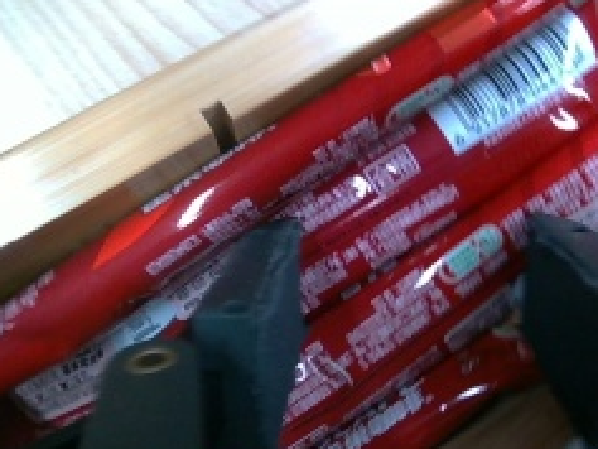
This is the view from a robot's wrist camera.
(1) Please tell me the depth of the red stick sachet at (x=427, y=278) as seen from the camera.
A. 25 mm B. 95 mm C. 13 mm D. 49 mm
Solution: B. 95 mm
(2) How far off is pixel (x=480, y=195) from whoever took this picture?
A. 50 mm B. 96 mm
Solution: B. 96 mm
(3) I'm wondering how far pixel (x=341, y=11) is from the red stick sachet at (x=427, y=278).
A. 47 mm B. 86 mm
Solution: A. 47 mm
